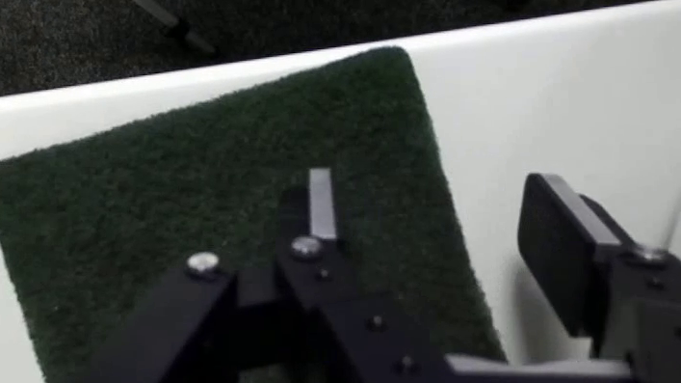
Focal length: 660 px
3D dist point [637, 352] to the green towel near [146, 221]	118 mm
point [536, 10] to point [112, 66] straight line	686 mm
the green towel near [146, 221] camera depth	169 mm
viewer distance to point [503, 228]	196 mm
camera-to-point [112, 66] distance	1027 mm
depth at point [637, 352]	96 mm
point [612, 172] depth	196 mm
